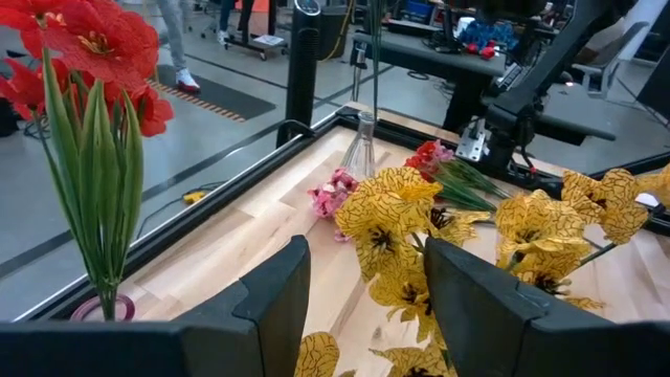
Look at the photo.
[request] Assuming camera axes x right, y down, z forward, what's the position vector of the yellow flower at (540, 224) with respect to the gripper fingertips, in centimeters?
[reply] (5.5, -0.9, -0.1)
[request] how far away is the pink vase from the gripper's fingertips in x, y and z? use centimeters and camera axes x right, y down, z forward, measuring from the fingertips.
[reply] (-16.0, 6.1, 12.9)
